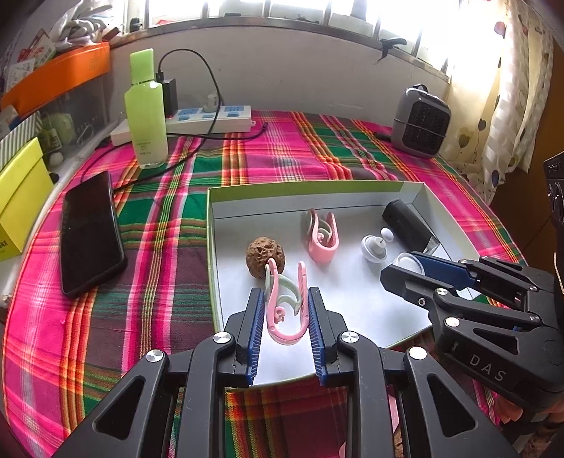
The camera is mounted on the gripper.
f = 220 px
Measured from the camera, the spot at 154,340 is 11.9 cm away.
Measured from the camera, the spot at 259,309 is 9.9 cm away.
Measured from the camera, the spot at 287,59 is 41.0 cm away.
